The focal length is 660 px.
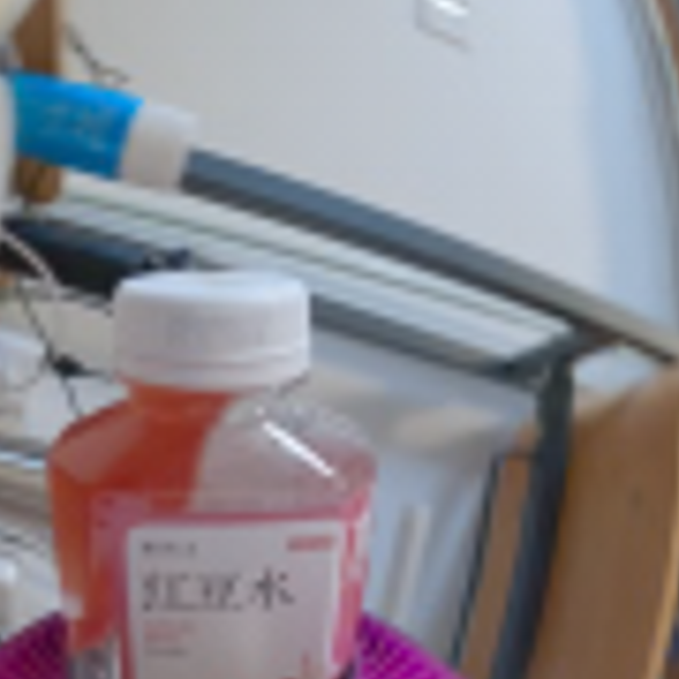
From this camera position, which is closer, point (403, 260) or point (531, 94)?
point (403, 260)

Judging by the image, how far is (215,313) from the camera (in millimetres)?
104

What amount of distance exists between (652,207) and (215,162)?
0.75m

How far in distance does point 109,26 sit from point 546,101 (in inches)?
23.30

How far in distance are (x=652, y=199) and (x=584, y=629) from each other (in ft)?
2.23

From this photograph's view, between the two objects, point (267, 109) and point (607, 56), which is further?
point (607, 56)

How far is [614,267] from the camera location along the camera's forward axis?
82.5 centimetres

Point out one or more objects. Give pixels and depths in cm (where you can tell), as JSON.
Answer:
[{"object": "wooden chair", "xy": [622, 577], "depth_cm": 44.2}, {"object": "clear plastic bottle", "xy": [207, 562]}]

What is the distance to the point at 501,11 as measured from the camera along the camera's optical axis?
893 mm

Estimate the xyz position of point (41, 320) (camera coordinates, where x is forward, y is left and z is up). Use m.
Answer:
(0.523, 0.252, 0.017)

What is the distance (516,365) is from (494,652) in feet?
0.89

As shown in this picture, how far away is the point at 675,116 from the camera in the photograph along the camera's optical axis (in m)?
0.98

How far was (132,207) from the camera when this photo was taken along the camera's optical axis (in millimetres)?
578

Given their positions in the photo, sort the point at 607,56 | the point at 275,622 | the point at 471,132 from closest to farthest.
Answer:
the point at 275,622 → the point at 471,132 → the point at 607,56

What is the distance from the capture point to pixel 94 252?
1.227 ft

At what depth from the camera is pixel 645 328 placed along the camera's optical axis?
1.636 feet

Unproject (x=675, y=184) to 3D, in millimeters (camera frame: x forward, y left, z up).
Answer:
(943, -554, 242)

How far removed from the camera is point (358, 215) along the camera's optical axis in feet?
1.38
